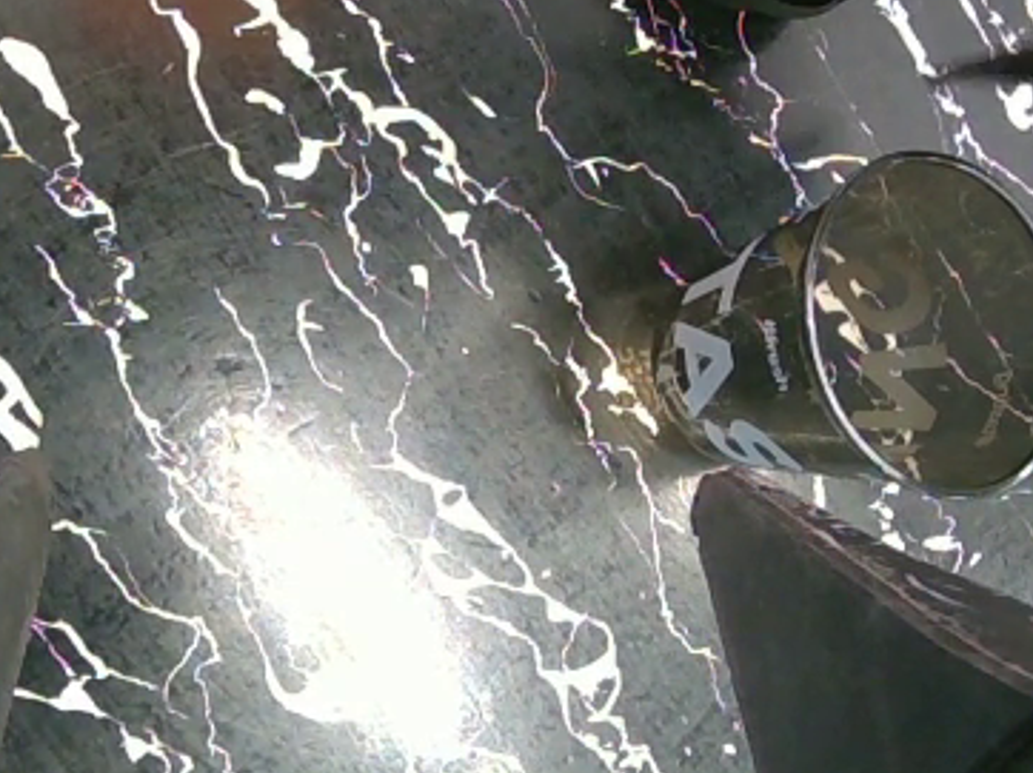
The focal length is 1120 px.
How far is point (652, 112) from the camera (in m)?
0.370
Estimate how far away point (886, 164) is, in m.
0.279
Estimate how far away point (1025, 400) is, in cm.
29.3
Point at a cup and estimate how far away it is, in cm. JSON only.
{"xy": [883, 338], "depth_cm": 33.0}
